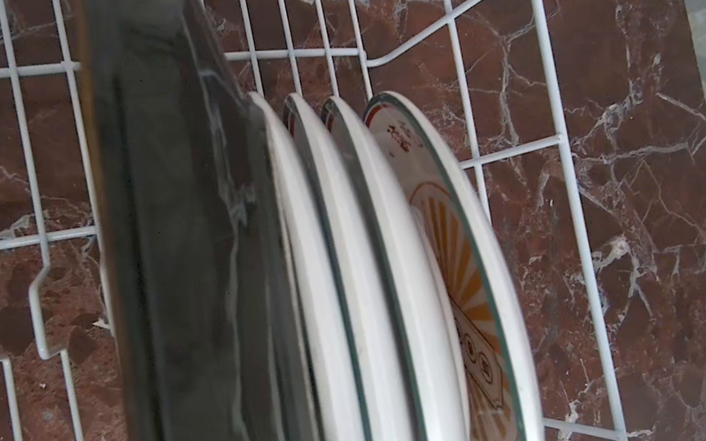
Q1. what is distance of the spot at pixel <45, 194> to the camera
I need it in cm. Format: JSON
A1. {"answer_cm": 23.5}

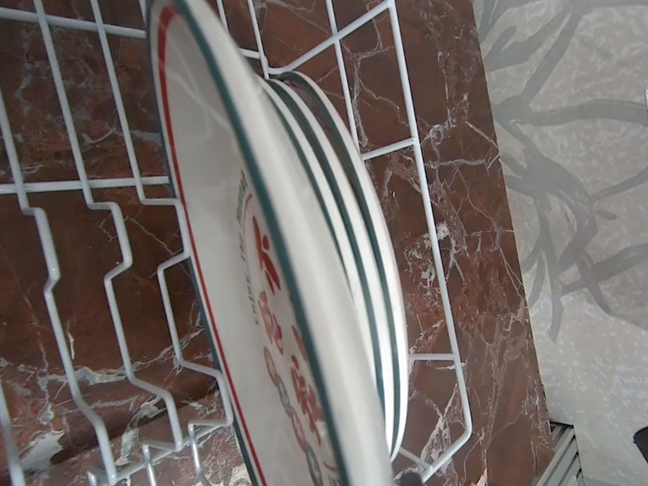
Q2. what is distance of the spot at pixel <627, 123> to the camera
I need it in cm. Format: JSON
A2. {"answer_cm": 49.6}

